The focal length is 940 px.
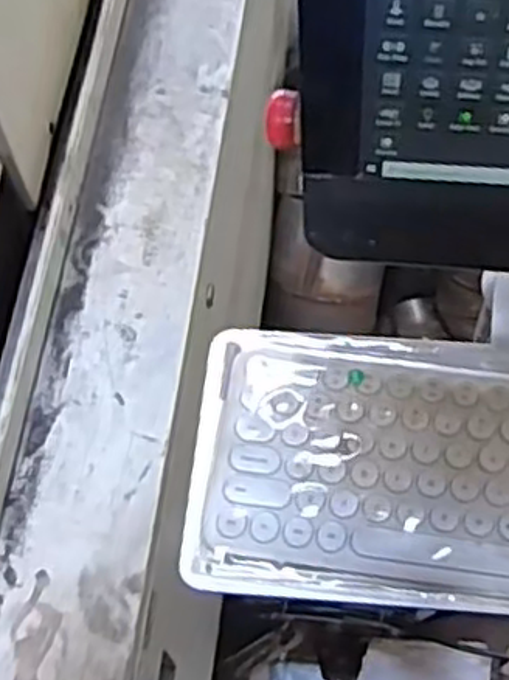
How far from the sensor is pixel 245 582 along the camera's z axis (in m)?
0.514

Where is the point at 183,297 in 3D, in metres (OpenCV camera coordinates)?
(-0.076, -0.044, 1.036)

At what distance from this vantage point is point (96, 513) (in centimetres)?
90.1

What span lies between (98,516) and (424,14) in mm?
602

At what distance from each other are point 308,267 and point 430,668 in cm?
71.7

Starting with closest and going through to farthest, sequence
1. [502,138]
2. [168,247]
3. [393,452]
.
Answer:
[502,138] < [393,452] < [168,247]

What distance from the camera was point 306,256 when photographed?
1664mm

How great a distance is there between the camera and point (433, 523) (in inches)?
20.26

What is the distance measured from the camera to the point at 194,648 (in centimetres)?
129.6

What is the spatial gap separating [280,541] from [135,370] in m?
0.496

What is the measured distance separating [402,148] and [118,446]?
20.89 inches

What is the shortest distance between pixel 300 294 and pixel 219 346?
1098 millimetres

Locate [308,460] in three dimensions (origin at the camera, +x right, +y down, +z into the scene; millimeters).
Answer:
(31, 70, 537)

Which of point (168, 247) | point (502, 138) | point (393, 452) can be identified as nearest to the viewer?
point (502, 138)

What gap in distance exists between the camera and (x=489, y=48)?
0.442 m

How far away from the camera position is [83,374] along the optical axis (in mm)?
986

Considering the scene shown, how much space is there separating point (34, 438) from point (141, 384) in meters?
0.121

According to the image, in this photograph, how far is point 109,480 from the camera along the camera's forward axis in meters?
0.916

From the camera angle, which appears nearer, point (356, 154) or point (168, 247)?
point (356, 154)

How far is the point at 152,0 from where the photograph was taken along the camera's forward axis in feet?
4.205

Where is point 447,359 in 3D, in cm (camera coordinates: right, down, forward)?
(11.8, 1.2, 57.3)

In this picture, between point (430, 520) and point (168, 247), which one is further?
point (168, 247)
